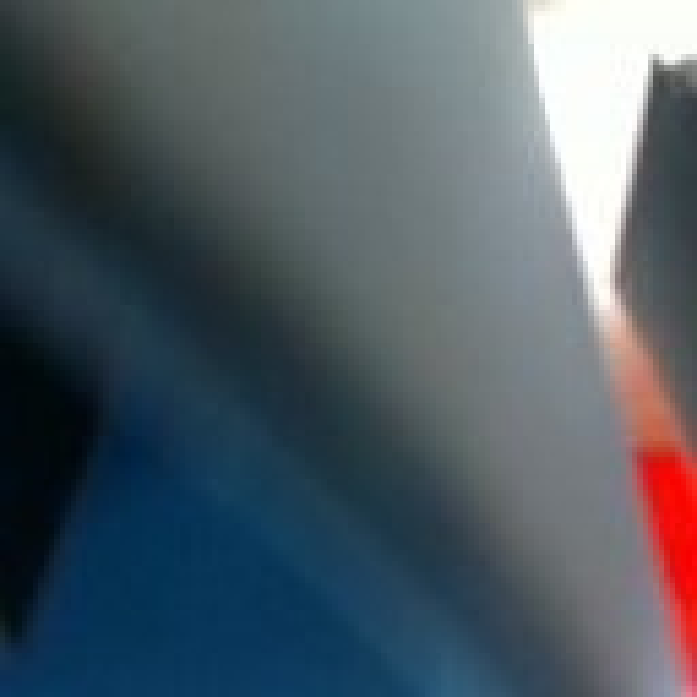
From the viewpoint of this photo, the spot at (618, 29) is 10.3 cm away.
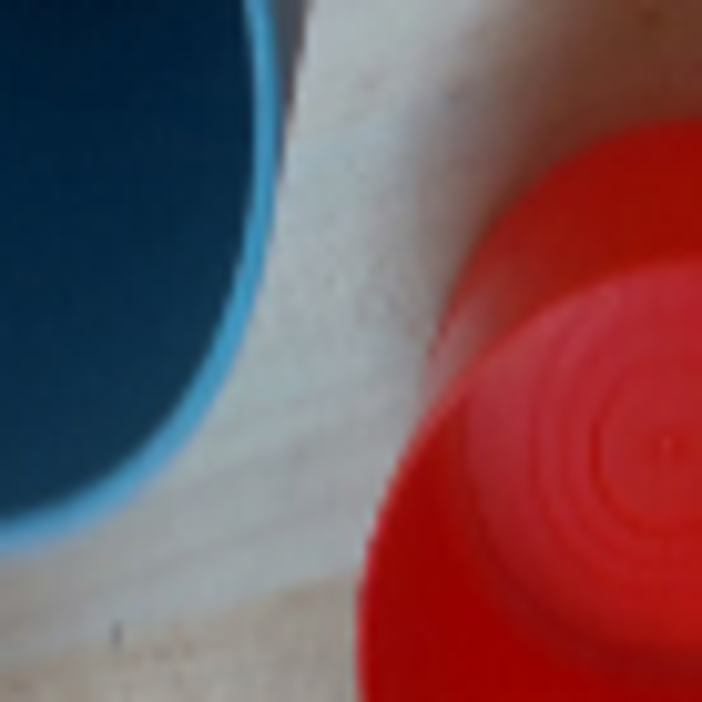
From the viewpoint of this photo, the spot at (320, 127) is 21.7 cm away.
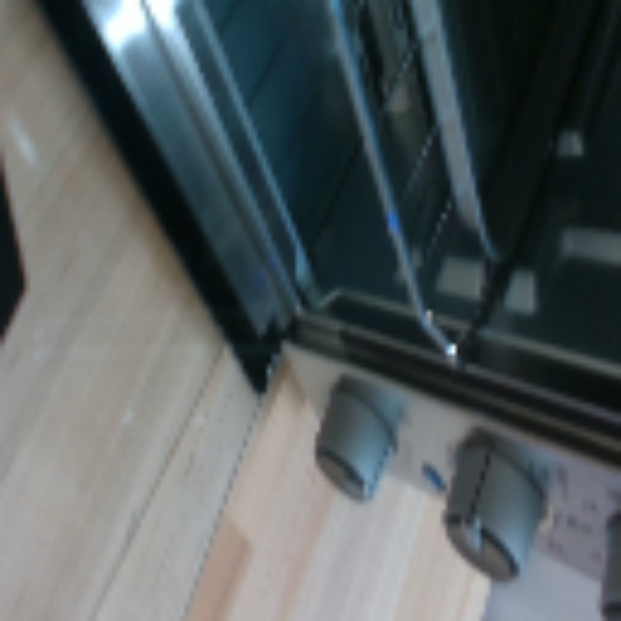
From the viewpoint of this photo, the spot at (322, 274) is 27.6 cm away.
